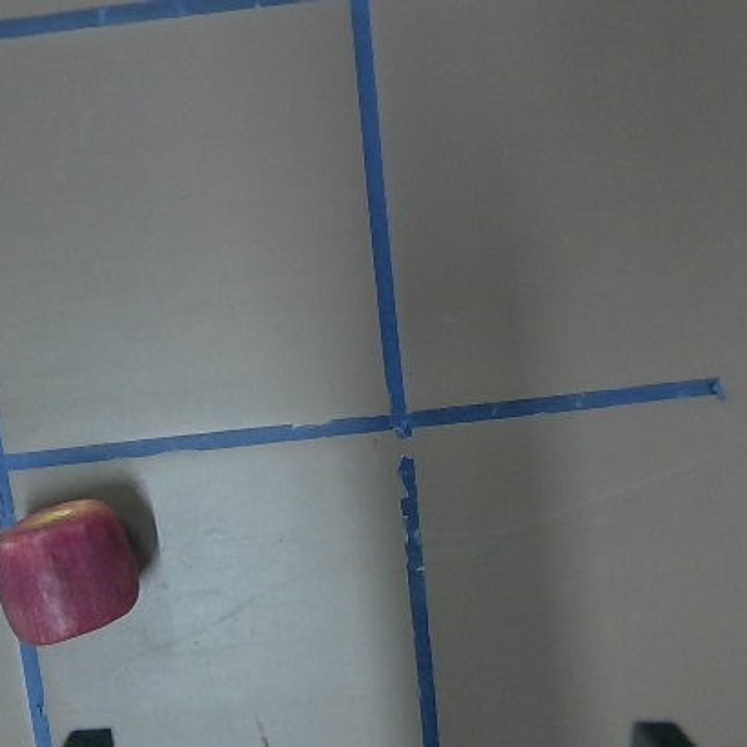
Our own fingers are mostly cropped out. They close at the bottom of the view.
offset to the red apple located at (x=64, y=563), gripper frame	left 13.8 cm, down 3.9 cm and forward 27.7 cm
